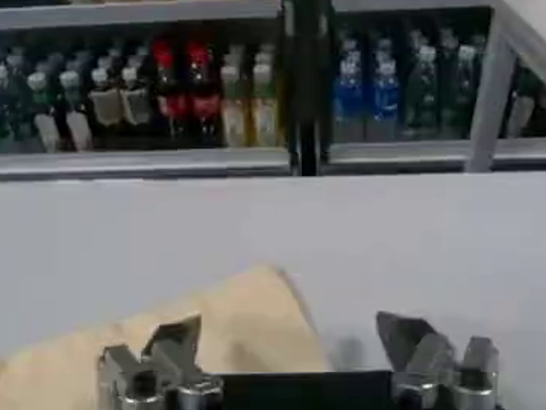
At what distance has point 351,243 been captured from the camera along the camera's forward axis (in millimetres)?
287

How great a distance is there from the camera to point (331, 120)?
1.082 metres

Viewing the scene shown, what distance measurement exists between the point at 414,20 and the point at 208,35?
1.553 ft

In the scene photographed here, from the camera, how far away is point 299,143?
109.1 centimetres

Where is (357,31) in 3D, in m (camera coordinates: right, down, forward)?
(0.197, -0.404, 1.183)

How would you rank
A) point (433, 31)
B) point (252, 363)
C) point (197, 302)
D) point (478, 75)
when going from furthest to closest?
point (433, 31), point (478, 75), point (197, 302), point (252, 363)

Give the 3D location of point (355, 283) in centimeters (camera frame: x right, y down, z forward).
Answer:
(4.4, 4.1, 26.2)

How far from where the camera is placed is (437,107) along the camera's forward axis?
1090mm

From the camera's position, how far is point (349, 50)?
110.1 centimetres

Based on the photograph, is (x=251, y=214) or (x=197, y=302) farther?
(x=251, y=214)

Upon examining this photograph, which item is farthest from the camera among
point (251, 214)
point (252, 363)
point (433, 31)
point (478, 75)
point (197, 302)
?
point (433, 31)

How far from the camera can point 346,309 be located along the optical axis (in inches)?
9.80

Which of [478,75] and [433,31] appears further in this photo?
[433,31]

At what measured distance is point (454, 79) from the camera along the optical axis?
1050 mm

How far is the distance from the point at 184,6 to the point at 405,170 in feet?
1.909

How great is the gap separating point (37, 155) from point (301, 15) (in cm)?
68.7

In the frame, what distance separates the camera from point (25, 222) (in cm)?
32.2

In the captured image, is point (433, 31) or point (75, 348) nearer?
point (75, 348)

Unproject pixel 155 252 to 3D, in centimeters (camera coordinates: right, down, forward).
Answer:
(-6.8, 2.8, 29.1)

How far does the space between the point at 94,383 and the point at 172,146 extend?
98.2 cm

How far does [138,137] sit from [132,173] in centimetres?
9.1

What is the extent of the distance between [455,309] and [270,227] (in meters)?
0.116

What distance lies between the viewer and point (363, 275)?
266 mm
